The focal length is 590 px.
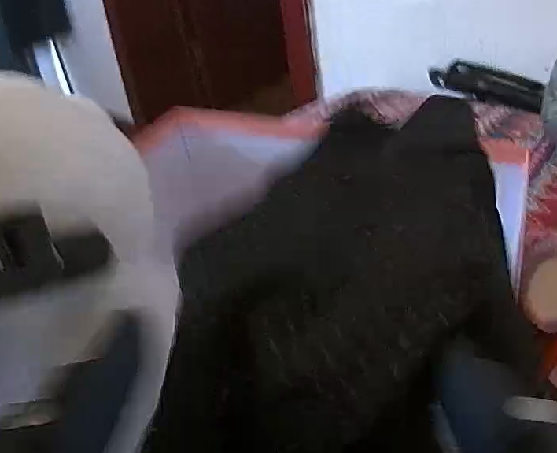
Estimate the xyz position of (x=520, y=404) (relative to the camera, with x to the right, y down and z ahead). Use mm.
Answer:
(34, 25, 73)

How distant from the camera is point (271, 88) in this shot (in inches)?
78.61

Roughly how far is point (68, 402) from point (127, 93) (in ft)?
5.561

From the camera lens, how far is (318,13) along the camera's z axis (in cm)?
100.9

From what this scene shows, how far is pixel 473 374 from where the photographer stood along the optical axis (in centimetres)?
8.2

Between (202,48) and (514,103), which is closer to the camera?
(514,103)

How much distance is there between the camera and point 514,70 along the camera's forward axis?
2.591 feet

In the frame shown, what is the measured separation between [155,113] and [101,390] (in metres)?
1.742

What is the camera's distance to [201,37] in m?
1.752

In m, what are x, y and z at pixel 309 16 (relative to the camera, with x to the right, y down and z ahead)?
(0.056, -0.392, 1.023)

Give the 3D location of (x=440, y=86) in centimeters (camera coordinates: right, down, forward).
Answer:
(26.5, -22.8, 89.2)

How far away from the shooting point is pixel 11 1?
5.718ft

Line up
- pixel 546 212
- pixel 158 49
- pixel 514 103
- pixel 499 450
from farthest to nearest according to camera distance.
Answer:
pixel 158 49 > pixel 514 103 > pixel 546 212 > pixel 499 450

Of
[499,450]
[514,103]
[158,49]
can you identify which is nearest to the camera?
[499,450]

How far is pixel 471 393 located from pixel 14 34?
6.902 ft

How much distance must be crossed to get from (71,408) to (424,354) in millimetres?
68

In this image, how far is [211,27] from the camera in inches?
69.36

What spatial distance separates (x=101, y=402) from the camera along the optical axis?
8.2 centimetres

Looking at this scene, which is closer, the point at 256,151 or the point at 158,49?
the point at 256,151

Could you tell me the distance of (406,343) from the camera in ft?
0.360

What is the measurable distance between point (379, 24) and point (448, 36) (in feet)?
0.436

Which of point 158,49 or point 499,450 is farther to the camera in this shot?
point 158,49
